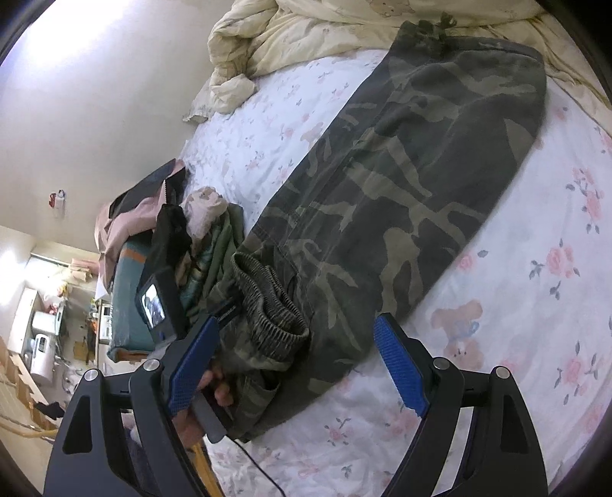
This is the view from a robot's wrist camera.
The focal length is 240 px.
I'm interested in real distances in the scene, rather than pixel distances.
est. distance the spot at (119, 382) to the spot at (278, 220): 0.313 meters
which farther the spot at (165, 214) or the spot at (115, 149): the spot at (115, 149)
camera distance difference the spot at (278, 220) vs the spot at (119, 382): 0.294 meters
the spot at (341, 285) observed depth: 0.242 meters
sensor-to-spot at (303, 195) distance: 0.332 meters
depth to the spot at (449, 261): 0.168 meters
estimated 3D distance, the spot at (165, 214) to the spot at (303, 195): 0.268 meters
